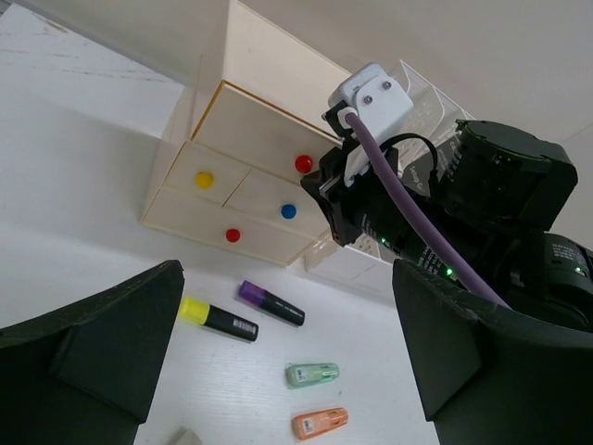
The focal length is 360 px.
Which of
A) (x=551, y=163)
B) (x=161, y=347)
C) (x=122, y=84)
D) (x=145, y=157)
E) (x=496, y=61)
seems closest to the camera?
(x=161, y=347)

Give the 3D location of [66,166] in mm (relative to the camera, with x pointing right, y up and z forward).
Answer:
(-288, 76, 444)

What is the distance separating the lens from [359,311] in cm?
61.6

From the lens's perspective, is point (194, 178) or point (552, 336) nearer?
point (552, 336)

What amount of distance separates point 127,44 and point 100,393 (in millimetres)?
685

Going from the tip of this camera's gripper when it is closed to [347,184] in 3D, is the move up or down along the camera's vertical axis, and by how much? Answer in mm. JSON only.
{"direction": "up", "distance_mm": 51}

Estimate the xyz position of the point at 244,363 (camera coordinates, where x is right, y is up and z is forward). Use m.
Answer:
(-0.068, -0.167, 0.445)

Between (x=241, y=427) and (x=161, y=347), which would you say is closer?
(x=161, y=347)

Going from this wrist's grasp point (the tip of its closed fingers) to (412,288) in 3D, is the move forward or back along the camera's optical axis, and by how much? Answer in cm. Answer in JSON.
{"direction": "back", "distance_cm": 2.8}

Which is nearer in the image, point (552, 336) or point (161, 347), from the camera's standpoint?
point (552, 336)

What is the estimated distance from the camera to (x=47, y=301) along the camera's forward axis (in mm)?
358

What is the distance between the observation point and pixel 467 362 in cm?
8.2

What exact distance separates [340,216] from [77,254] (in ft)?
0.98

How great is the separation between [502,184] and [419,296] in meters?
0.14

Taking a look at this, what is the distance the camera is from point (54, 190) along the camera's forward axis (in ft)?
1.38

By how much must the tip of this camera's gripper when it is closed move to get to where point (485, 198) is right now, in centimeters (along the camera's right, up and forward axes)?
(12.3, 3.4, 7.7)

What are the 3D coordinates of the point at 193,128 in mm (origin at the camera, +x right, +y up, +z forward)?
(-103, 96, 351)

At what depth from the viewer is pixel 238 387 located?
1.394 feet

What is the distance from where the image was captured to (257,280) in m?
0.53

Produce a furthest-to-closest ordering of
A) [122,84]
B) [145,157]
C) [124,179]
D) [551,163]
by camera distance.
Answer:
[122,84], [145,157], [124,179], [551,163]

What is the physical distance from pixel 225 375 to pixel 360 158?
30.1cm

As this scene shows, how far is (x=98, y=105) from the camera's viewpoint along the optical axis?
1.713 feet

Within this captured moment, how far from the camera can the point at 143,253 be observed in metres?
0.44

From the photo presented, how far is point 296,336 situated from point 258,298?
3.15 inches

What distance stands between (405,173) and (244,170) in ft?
1.20

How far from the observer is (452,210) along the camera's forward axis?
0.24 meters

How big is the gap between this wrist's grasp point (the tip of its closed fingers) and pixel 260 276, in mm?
390
